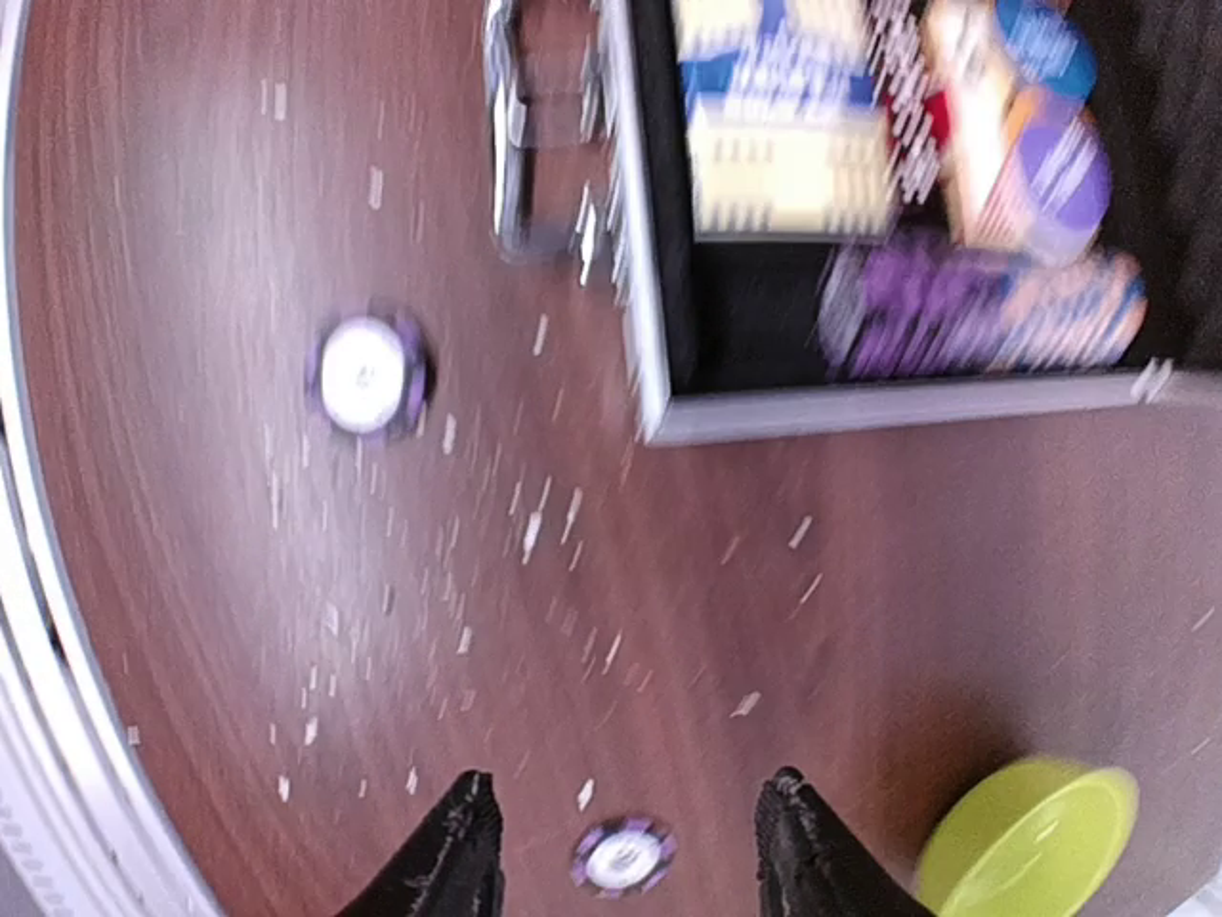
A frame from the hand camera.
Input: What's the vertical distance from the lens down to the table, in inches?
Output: ~8 inches.
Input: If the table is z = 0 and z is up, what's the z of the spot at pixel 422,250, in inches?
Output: ~0 inches.
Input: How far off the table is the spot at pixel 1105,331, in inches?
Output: ~2 inches.
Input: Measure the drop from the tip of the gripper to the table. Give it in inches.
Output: ~5 inches.
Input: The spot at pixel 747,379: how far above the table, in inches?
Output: ~1 inch.
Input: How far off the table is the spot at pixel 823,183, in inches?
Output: ~1 inch.
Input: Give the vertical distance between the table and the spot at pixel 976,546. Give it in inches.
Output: ~0 inches.
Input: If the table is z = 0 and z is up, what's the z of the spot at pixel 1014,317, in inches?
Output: ~2 inches.
